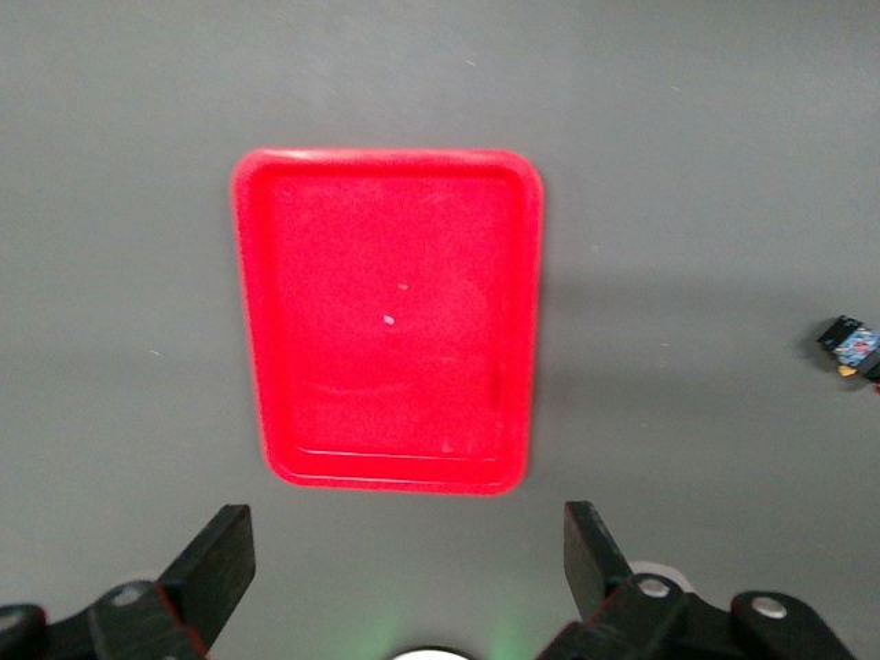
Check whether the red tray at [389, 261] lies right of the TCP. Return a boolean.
false

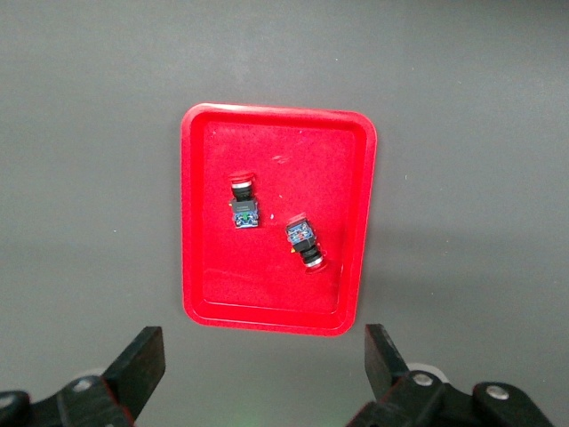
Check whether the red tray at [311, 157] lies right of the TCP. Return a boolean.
true

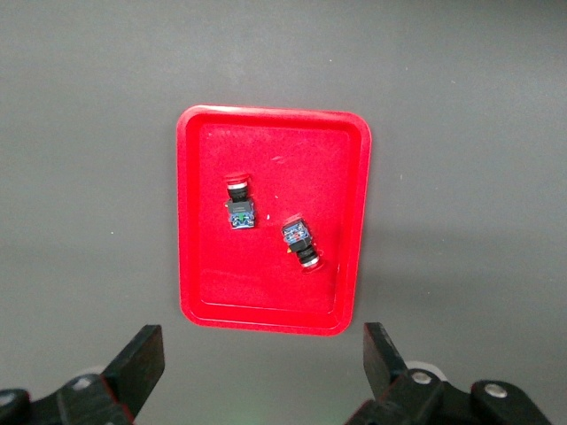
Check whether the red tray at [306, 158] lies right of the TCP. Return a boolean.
true

